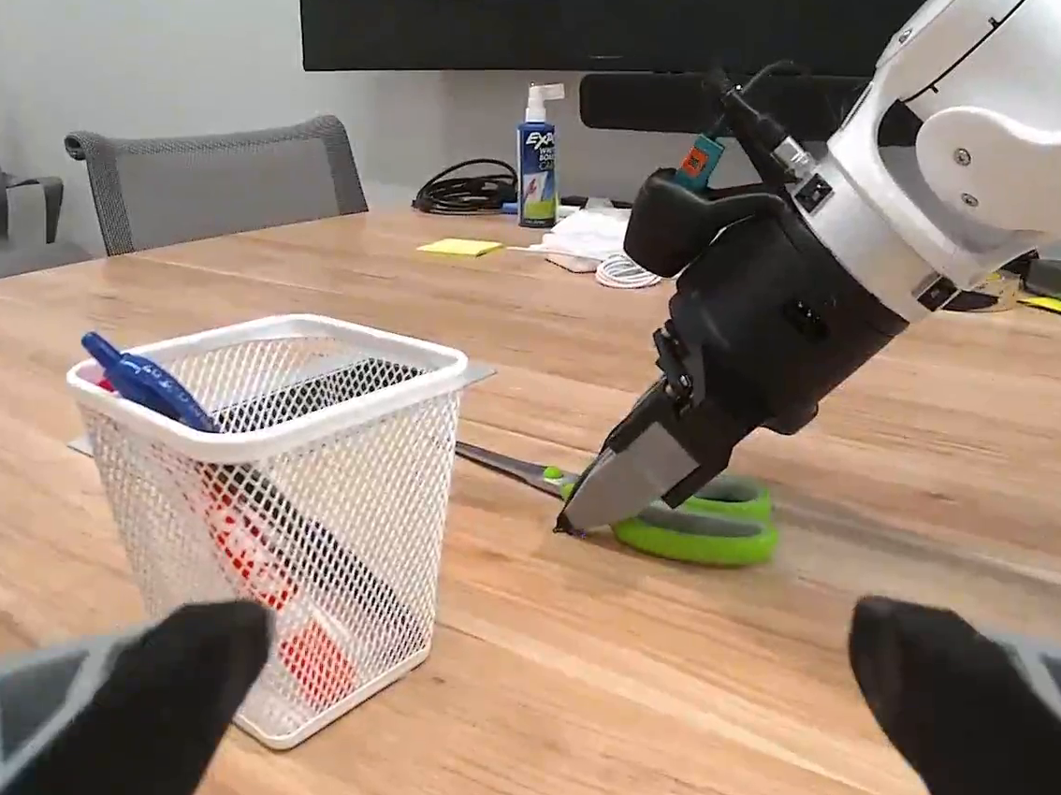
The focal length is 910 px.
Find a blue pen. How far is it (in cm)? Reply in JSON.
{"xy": [150, 379], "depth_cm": 24.3}
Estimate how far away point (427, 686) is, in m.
0.303
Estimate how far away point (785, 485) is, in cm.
45.9
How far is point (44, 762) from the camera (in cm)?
7.0
